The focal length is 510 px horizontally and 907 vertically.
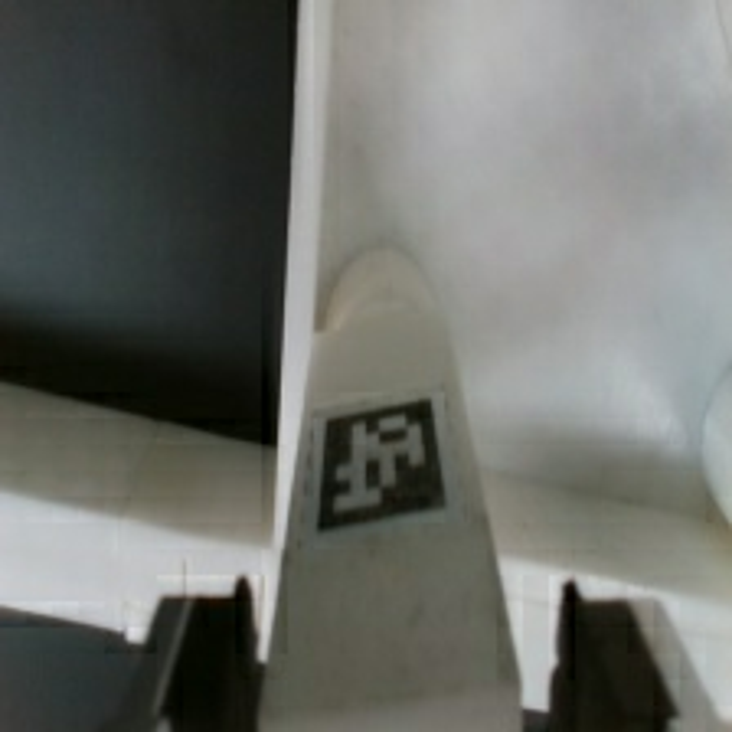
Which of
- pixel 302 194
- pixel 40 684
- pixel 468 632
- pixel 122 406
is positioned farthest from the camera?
pixel 40 684

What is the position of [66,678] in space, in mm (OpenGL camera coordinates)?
(-105, -62, -179)

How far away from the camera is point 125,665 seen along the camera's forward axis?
17.8 cm

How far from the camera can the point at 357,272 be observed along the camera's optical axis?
138mm

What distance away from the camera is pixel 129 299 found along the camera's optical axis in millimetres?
149

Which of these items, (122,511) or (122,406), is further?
(122,406)

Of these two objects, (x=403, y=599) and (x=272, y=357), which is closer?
(x=403, y=599)

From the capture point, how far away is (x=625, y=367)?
15.3 centimetres

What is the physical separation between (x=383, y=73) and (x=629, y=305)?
3.13 inches

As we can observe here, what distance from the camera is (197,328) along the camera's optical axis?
0.496ft

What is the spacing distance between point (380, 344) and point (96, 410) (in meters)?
0.094

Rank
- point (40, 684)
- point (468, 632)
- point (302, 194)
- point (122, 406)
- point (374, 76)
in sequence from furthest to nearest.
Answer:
point (40, 684)
point (122, 406)
point (374, 76)
point (302, 194)
point (468, 632)

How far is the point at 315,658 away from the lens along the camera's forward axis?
65 millimetres

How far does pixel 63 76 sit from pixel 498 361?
126 mm

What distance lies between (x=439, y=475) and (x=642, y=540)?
9.9cm

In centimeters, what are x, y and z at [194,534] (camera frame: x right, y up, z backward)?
(-4.6, -2.5, -13.4)

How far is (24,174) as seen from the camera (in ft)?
0.463

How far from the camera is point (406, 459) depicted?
0.087 m

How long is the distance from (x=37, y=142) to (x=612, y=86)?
153 mm

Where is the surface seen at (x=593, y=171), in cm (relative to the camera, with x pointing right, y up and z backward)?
(6.0, 2.9, -14.0)

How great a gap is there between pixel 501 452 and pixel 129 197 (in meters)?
0.116

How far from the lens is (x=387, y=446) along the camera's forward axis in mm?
90

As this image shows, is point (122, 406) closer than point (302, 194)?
No
